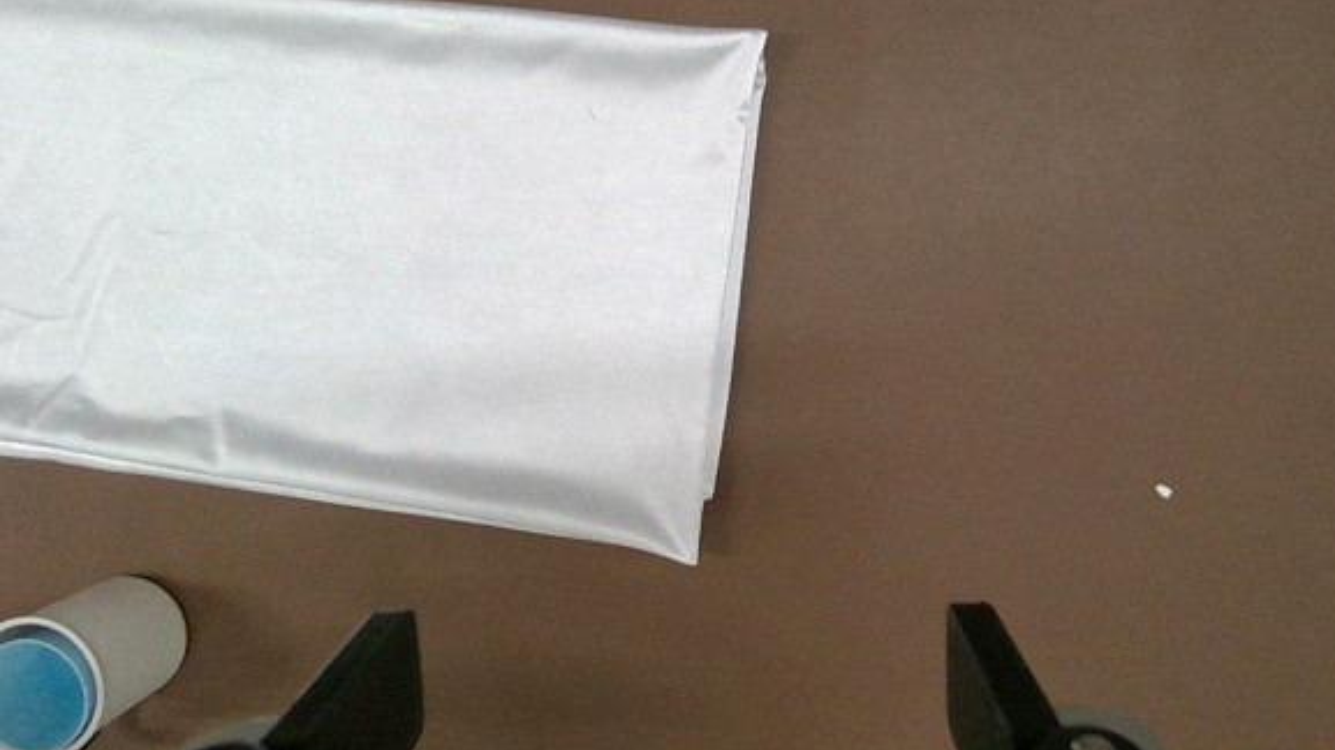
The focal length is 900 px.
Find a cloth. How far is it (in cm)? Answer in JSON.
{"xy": [341, 248], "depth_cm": 61.5}
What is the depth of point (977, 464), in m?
0.584
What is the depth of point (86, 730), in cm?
57.8
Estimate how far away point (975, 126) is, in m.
0.575
